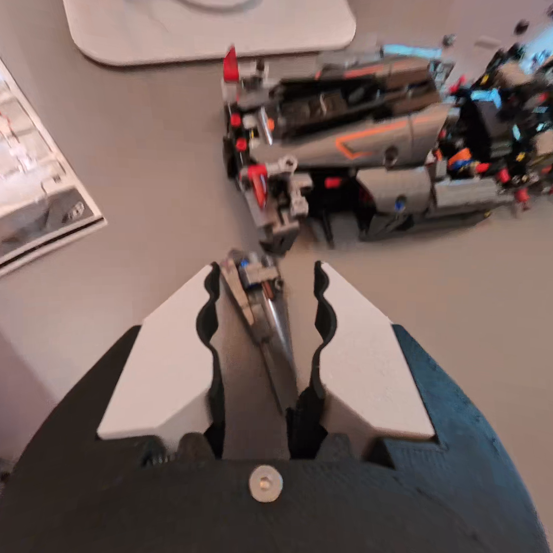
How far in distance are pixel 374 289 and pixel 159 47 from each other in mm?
236

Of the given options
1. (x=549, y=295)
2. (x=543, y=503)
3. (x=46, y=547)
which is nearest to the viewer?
(x=46, y=547)

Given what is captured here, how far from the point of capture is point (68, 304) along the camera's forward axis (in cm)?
15.1

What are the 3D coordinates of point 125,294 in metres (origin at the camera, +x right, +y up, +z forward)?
(-0.089, -0.011, 0.158)

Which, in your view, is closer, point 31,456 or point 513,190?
point 31,456

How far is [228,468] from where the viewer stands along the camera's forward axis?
49 mm

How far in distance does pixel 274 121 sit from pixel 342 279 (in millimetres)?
98

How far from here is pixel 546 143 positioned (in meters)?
0.19

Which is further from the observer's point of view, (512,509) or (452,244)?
(452,244)

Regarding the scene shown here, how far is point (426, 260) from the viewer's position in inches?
8.03

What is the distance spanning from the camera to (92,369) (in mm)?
72

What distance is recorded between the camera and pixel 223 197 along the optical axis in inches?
7.42

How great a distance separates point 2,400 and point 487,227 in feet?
1.09

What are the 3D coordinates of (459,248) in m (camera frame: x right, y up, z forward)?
(0.137, 0.020, 0.213)

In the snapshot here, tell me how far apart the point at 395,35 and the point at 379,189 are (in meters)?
0.21

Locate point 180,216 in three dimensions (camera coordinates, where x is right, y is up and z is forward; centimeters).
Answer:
(-6.2, 3.8, 17.8)

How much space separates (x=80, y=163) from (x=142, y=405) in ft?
0.58

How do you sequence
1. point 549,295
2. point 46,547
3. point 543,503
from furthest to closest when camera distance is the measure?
point 549,295 → point 543,503 → point 46,547

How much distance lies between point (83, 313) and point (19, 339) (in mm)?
33

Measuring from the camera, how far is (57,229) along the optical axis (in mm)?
161

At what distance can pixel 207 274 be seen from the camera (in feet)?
0.39

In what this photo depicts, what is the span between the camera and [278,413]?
0.508 ft
